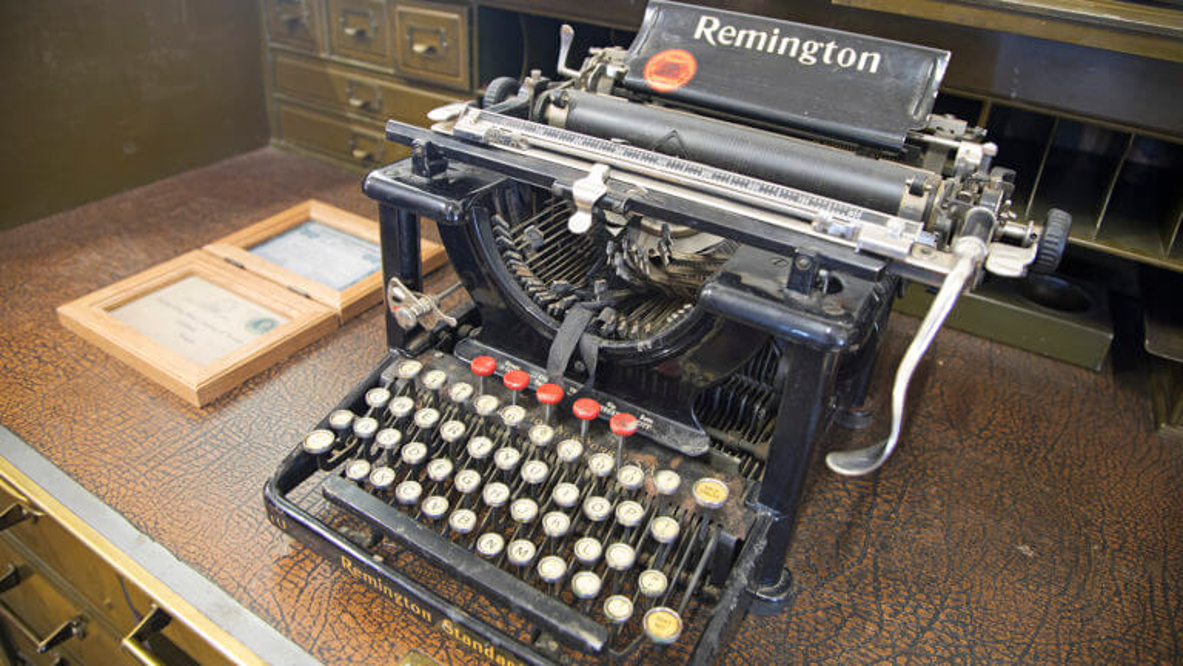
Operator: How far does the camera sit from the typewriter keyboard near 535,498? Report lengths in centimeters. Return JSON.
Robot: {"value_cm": 58.0}
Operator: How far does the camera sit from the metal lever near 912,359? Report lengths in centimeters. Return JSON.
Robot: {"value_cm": 48.8}
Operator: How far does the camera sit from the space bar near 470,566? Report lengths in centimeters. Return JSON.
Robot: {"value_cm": 53.8}
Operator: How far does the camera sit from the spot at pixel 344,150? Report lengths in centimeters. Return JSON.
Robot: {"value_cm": 106.7}
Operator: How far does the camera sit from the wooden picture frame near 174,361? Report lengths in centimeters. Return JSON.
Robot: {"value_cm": 72.1}
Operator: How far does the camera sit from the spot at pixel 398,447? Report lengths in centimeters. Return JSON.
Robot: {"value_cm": 60.7}
